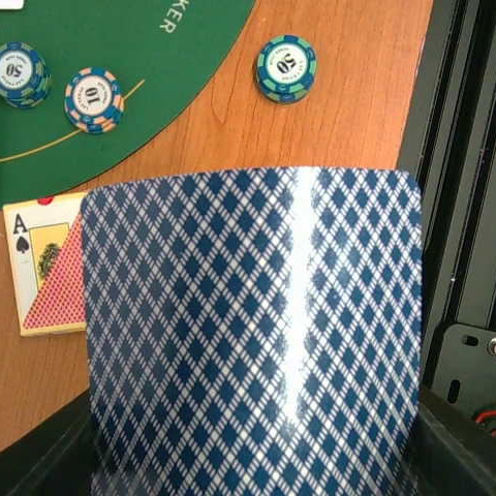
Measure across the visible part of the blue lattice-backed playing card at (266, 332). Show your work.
True span ≈ 5.9 cm
Edges: (88, 335), (419, 330)
Apparent span = √((419 - 88)² + (335 - 330)²) = 331 px
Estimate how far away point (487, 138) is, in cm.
27.6
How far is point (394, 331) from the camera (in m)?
0.068
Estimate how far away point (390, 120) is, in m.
0.277
